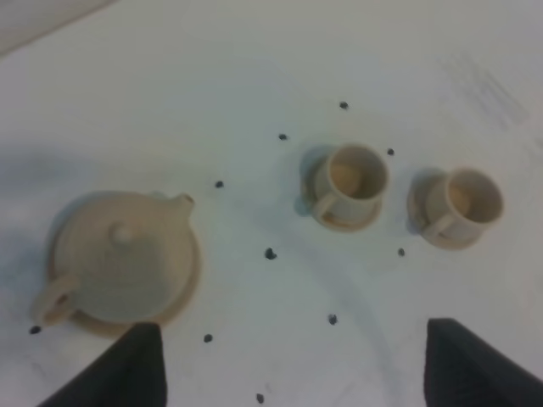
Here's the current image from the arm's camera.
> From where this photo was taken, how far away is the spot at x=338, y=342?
41.8 cm
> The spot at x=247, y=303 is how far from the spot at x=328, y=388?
9.1 cm
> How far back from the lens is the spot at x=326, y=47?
52.0 cm
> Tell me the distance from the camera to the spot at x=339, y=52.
52.3 cm
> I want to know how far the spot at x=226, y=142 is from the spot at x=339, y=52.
16.3 cm
